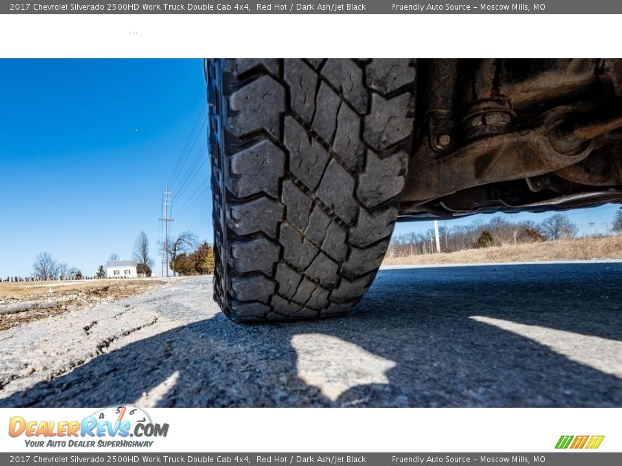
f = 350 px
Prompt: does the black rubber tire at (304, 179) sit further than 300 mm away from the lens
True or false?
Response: true

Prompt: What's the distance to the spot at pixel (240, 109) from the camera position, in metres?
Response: 0.42 m

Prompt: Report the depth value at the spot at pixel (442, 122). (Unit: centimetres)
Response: 58 cm

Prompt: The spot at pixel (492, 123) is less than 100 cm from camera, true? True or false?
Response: true

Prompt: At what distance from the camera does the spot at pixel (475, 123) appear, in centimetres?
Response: 57 cm

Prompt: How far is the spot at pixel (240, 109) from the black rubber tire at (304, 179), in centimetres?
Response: 12 cm

